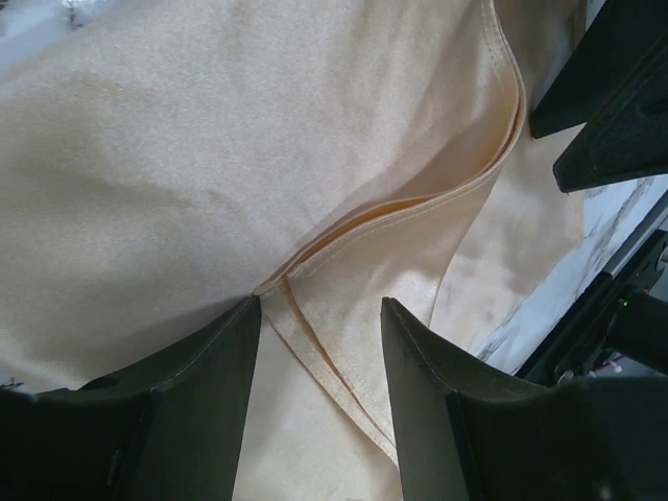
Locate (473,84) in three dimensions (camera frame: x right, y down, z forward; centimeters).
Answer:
(6.1, -7.6, 18.0)

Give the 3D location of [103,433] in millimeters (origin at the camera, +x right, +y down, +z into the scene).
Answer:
(-29, 22, 50)

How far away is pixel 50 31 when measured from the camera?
95 millimetres

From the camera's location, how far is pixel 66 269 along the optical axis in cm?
11.0

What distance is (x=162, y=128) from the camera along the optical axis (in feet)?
0.371

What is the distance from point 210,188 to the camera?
127 millimetres

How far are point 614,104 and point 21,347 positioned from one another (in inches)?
7.84

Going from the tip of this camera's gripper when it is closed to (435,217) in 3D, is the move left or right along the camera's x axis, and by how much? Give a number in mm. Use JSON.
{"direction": "right", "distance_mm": 53}

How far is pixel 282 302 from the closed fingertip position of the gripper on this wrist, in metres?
0.018

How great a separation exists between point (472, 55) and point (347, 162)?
0.248ft

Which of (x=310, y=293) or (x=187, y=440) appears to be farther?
(x=310, y=293)

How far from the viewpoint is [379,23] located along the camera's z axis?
0.472 feet

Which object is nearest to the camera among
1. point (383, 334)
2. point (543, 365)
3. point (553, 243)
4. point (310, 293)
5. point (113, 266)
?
point (113, 266)

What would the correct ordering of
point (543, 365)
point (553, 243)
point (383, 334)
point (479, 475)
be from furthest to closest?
point (543, 365)
point (553, 243)
point (383, 334)
point (479, 475)

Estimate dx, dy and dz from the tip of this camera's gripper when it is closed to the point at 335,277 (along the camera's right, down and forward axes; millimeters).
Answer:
(6, -10, 23)

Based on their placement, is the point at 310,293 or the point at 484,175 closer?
the point at 310,293

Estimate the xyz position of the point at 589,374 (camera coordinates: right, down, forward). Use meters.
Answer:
(0.267, 0.126, 0.428)

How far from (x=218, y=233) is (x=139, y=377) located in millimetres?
64

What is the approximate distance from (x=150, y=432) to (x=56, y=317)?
0.240ft

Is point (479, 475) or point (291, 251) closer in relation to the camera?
point (479, 475)

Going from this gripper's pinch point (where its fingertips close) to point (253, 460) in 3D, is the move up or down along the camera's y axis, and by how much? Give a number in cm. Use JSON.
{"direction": "down", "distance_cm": 6.9}

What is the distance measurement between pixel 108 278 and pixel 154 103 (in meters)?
0.051

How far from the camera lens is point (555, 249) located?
0.917 ft

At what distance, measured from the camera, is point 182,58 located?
110 mm

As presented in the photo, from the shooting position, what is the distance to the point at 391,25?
0.482ft

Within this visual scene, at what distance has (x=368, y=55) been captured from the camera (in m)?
0.146

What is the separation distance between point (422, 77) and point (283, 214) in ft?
0.261
